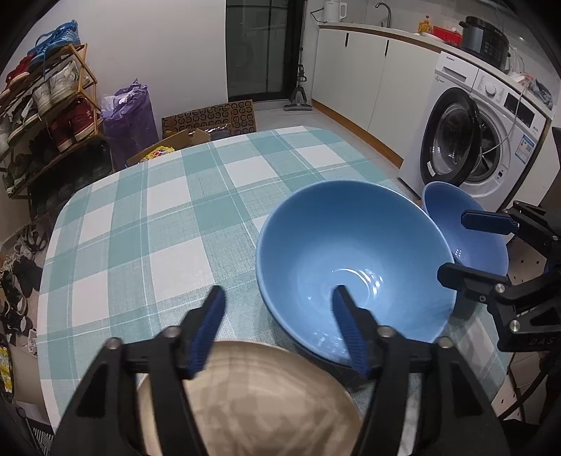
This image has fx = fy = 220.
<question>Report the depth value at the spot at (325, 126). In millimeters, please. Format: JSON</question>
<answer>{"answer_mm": 1547}</answer>
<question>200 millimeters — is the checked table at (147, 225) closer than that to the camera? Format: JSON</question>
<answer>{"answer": false}</answer>
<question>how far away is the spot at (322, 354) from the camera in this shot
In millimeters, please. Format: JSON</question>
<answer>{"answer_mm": 109}</answer>
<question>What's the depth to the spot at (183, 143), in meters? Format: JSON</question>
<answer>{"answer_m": 0.808}</answer>
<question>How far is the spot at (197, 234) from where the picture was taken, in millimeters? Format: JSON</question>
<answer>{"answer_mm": 277}</answer>
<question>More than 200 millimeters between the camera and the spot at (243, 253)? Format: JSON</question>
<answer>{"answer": true}</answer>
